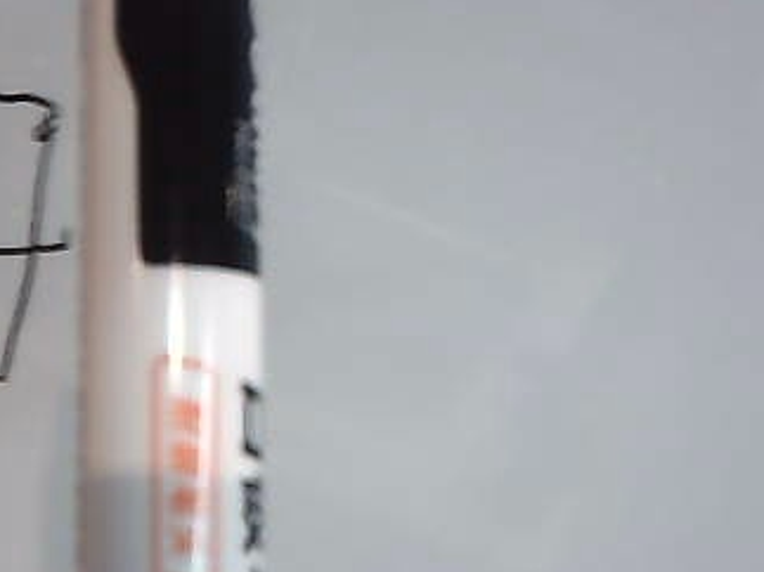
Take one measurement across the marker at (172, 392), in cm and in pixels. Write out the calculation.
True span ~ 1.4 cm
Endpoints: (83, 392), (261, 392)
Apparent span = 261 - 83 = 178 px
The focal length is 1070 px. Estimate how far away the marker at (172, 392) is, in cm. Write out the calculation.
Depth = focal length * true span / apparent span = 1070 * 1.4 / 178 = 8.4 cm
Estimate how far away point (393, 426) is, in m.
0.396
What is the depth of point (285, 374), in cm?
39.8
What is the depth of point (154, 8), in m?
0.082
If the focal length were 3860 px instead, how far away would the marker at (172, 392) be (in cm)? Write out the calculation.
Depth = focal length * true span / apparent span = 3860 * 1.4 / 178 = 30.4 cm
